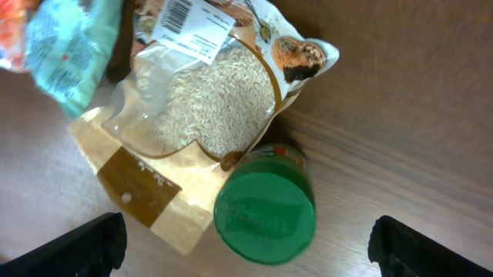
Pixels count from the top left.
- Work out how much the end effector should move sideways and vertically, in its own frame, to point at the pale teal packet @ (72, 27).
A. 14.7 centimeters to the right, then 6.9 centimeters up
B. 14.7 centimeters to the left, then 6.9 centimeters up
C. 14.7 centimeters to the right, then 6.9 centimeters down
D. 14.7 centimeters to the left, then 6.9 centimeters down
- B
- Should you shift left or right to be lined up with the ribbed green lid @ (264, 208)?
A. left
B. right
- B
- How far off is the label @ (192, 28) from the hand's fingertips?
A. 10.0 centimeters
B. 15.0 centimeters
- B
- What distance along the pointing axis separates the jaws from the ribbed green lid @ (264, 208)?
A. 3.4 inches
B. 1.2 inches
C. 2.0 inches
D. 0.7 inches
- C
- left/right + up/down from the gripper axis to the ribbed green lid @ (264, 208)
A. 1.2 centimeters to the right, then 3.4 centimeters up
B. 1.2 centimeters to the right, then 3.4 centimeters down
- B
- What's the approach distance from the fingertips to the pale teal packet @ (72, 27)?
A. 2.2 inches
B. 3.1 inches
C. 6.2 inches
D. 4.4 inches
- C
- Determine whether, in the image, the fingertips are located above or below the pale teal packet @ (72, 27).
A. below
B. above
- A
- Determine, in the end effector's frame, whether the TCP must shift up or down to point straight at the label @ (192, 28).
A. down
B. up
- B
